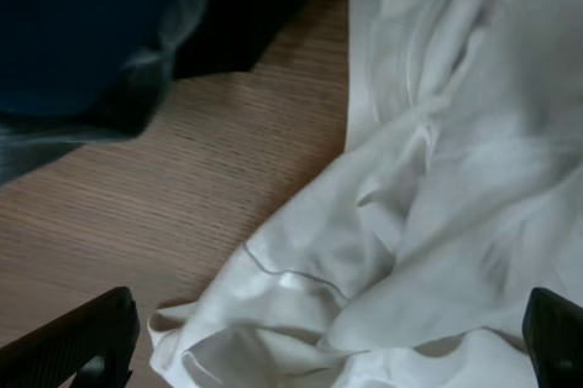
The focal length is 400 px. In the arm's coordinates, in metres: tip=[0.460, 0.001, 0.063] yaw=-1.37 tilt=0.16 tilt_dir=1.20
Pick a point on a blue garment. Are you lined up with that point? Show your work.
Blue garment: at (51, 17)
Where the gripper would land: (355, 185)
Error right in the image ≈ -0.051 m
Error up in the image ≈ 0.065 m
Image right, in the arm's axes = (cos(yaw), sin(yaw)) = (cos(-1.37), sin(-1.37)) = (0.199, -0.980)
Image up, in the arm's axes = (-sin(yaw), cos(yaw)) = (0.980, 0.199)
Move = error right * image right + error up * image up = -0.051 * (0.199, -0.980) + 0.065 * (0.980, 0.199) = (0.054, 0.063) m
New position = tip + move = (0.460, 0.001) + (0.054, 0.063) = (0.514, 0.064) m
Length of the move = sqrt(0.054^2 + 0.063^2) = 0.083 m
Lined up (within 0.02 m)? 0.083 >= 0.02, so no
